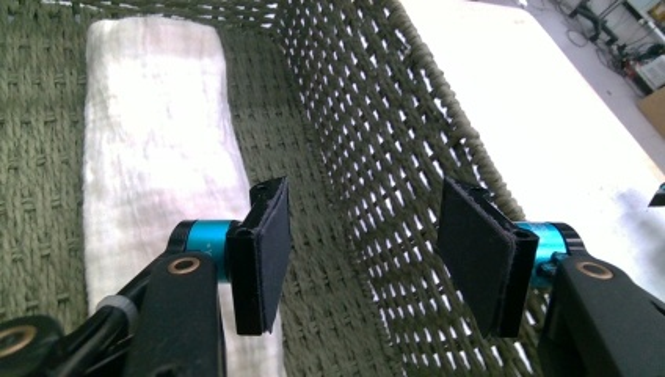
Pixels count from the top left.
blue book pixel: not in view
point column 160, row 14 depth value: 24.2 centimeters
cloth position in the image: column 156, row 148
point column 508, row 281 depth (from camera): 7.1 centimeters
